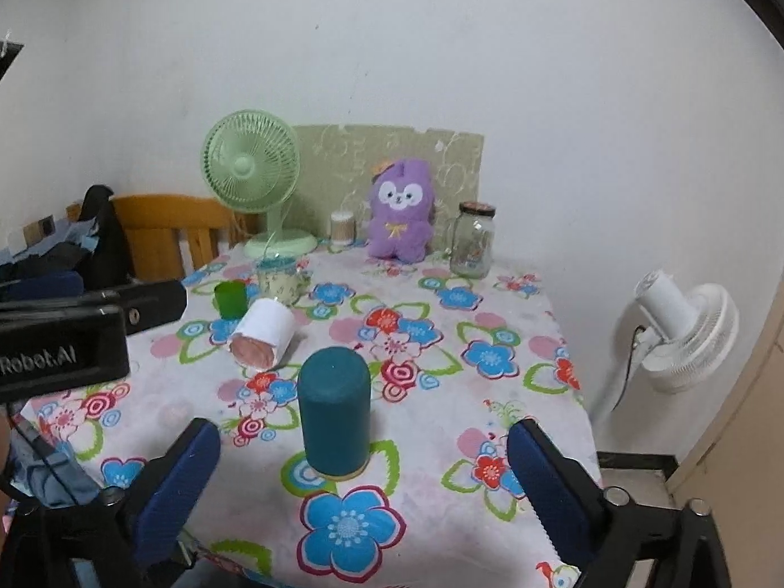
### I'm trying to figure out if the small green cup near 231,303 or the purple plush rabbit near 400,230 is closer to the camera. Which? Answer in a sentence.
Looking at the small green cup near 231,303 and the purple plush rabbit near 400,230, the camera sits closer to the small green cup.

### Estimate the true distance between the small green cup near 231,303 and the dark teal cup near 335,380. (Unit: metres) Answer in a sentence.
distance from the small green cup near 231,303 to the dark teal cup near 335,380 is roughly 0.324 metres

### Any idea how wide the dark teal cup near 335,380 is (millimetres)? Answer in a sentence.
The true width of the dark teal cup near 335,380 is 52 millimetres.

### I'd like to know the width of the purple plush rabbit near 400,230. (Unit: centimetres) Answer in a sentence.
The purple plush rabbit near 400,230 is approximately 12.5 centimetres in width.

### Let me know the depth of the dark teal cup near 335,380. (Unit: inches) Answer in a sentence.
The range from the camera to the dark teal cup near 335,380 is 9.5 inches.

